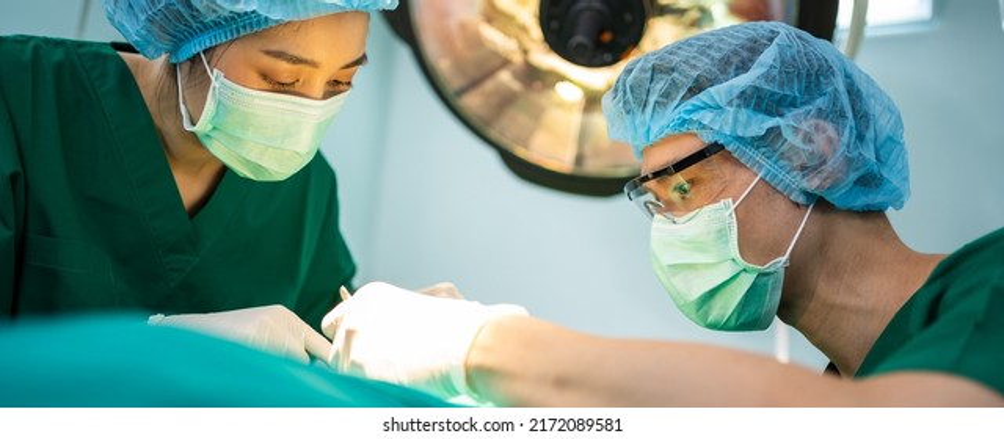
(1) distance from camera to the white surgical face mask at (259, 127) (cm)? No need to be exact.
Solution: 147 cm
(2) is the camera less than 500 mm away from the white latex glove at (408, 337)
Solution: no
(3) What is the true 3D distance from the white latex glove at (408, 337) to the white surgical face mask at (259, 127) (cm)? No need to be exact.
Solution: 36 cm
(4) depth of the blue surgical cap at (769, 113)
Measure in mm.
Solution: 1402 mm
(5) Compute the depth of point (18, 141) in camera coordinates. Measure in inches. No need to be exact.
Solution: 56 in
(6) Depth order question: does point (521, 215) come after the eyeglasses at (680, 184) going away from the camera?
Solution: yes
